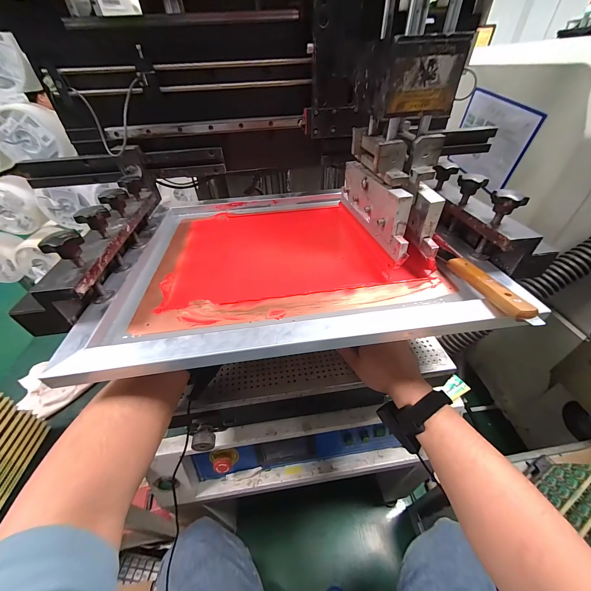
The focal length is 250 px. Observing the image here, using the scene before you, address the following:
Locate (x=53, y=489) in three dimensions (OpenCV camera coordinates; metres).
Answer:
(-0.205, 0.165, 0.215)

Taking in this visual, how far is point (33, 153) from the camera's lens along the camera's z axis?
31.98 inches

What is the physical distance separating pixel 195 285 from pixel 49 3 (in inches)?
20.06

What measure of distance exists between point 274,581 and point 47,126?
1.687 meters

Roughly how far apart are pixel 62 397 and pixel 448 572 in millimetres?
880

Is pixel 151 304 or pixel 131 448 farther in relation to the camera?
pixel 151 304

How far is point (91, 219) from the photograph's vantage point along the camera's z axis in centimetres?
30.6

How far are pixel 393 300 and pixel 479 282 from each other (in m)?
0.097

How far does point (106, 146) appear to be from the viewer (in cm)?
49.1

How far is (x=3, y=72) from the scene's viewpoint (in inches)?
28.50

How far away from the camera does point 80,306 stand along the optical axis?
0.298m

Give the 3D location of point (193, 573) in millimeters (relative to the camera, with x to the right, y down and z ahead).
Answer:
(-184, 504, 457)

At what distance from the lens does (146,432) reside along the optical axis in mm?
278

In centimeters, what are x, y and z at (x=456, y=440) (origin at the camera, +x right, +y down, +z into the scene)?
(19.4, 17.4, 30.3)

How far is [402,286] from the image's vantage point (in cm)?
33.5

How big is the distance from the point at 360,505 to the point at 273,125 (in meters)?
1.328

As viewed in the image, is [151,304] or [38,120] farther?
[38,120]

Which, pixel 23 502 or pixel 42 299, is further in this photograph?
pixel 42 299

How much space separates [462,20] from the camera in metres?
0.490

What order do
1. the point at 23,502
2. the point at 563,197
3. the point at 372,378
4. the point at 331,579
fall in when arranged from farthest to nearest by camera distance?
the point at 331,579
the point at 563,197
the point at 372,378
the point at 23,502

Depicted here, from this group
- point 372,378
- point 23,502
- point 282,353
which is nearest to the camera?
point 23,502

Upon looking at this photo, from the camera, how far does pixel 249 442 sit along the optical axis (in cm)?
52.4

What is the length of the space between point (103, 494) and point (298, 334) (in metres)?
0.229
